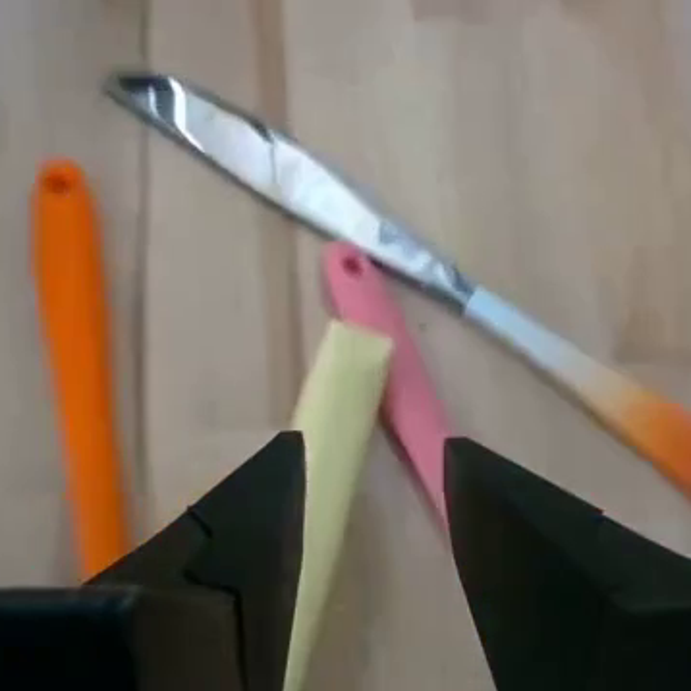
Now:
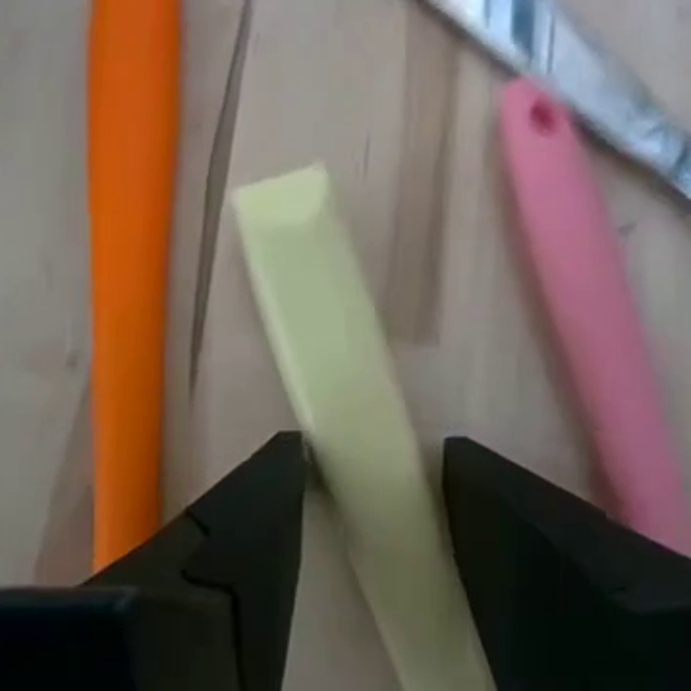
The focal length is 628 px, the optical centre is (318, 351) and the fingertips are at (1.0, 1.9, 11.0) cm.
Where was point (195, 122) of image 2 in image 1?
[115, 291]
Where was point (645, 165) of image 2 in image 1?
[424, 284]
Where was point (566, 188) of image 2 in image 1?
[375, 308]
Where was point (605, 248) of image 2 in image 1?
[406, 345]
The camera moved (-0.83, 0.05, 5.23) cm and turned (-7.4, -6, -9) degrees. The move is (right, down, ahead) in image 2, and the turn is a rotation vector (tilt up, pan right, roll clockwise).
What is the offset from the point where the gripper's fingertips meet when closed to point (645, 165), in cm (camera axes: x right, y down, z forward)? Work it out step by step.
Match in image 1: (424, 284)
Lens distortion: small
With the camera's turn undone = (424, 284) rotated by (7.4, 6, 9) degrees = (512, 222)
Shift in x = 512 - 645 = -133 px
Pixels from centre = 512 - 318 = 194 px
Depth = (focal length * move right - pixels from centre * move ahead) / shift = (628 * (-0.83) - 194 * 5.23) / (-133) = (-521.24 - 1014.62) / (-133) = -1535.86 / (-133) = 11.5 cm
Right of the camera = (x - centre x) * depth / focal length = (645 - 318) * 11.5 / 628 = 6.0 cm
Down from the camera = (y - centre y) * depth / focal length = (165 - 351) * 11.5 / 628 = -3.4 cm
From the fingertips = (right, down, depth) - fingertips = (6.0, -3.4, 11.5) - (1.0, 1.9, 11.0) = (5.0, -5.3, 0.5) cm
Between the fingers? no
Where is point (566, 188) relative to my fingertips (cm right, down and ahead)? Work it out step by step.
Match in image 1: (375, 308)
Lens distortion: small
With the camera's turn undone = (375, 308) rotated by (7.4, 6, 9) degrees = (456, 239)
Shift in x = 456 - 566 = -110 px
Pixels from centre = 456 - 318 = 138 px
Depth = (focal length * move right - pixels from centre * move ahead) / shift = (628 * (-0.83) - 138 * 5.23) / (-110) = (-521.24 - 721.74) / (-110) = -1242.98 / (-110) = 11.3 cm
Right of the camera = (x - centre x) * depth / focal length = (566 - 318) * 11.3 / 628 = 4.5 cm
Down from the camera = (y - centre y) * depth / focal length = (188 - 351) * 11.3 / 628 = -2.9 cm
From the fingertips = (right, down, depth) - fingertips = (4.5, -2.9, 11.3) - (1.0, 1.9, 11.0) = (3.5, -4.8, 0.3) cm
Between the fingers? no
